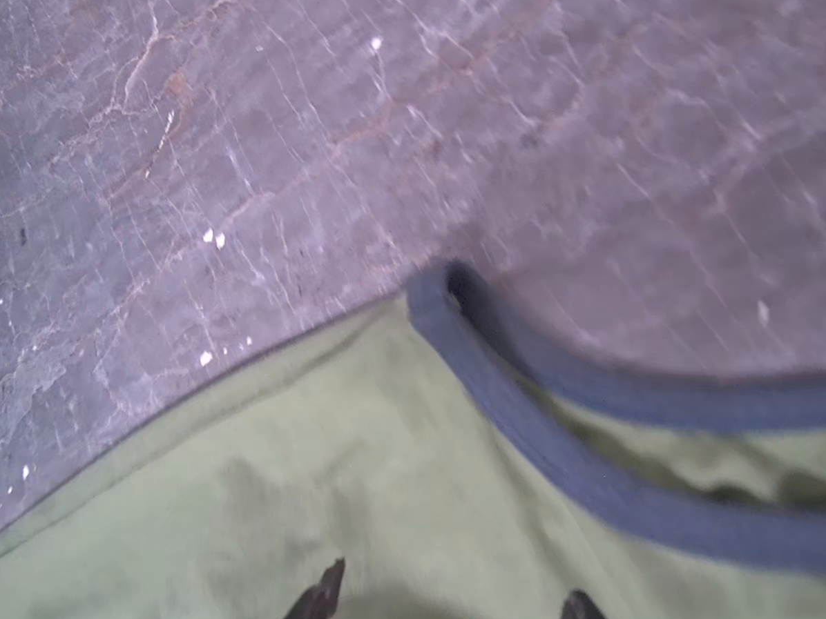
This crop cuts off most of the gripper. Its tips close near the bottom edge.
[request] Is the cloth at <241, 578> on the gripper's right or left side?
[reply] left
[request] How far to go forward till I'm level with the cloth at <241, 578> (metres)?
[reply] 0.082 metres
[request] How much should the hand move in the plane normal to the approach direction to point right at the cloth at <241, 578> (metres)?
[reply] 0.090 metres to the left; 0.094 metres down
